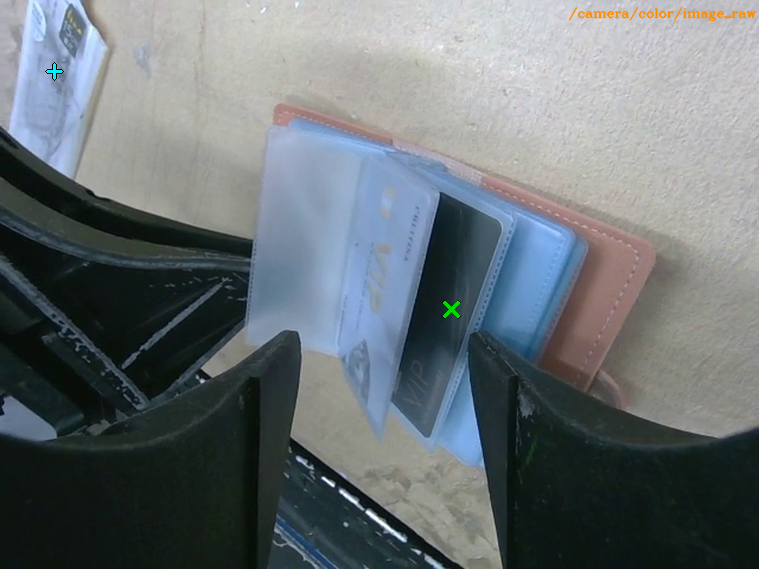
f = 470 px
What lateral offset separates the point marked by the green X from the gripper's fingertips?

23 mm to the right

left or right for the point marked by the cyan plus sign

Left

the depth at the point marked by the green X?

Approximately 160 mm

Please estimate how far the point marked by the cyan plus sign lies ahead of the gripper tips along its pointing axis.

Approximately 215 mm

